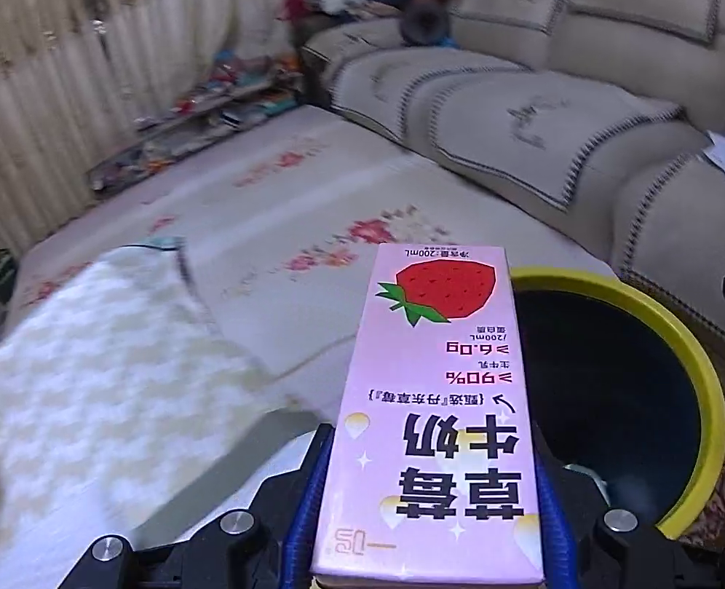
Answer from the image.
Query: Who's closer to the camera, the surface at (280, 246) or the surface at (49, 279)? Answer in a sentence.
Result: Of the surface at (280, 246) and the surface at (49, 279), the shallower in depth is the surface at (280, 246).
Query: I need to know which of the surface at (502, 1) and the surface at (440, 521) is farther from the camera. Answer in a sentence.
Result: Comparing how far the surface at (502, 1) and the surface at (440, 521) are from the camera, the farther is the surface at (502, 1).
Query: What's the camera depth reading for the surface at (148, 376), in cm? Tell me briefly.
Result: The depth of the surface at (148, 376) is 26 centimetres.
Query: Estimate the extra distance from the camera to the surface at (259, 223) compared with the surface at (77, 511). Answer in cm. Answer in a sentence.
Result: The range offset of the surface at (259, 223) beyond the surface at (77, 511) is 121 centimetres.
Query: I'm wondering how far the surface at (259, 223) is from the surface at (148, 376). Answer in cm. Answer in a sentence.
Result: Taking depth into account, the surface at (148, 376) and the surface at (259, 223) are 120 centimetres apart.
